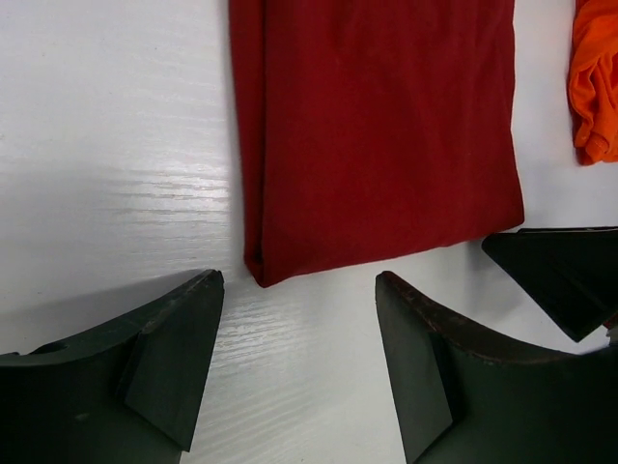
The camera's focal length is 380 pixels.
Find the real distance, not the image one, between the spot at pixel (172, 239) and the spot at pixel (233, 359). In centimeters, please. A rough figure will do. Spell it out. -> six centimetres
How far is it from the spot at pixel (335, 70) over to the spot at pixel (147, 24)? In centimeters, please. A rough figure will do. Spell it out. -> eight centimetres
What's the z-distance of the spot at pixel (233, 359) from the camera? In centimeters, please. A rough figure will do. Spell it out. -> sixteen centimetres
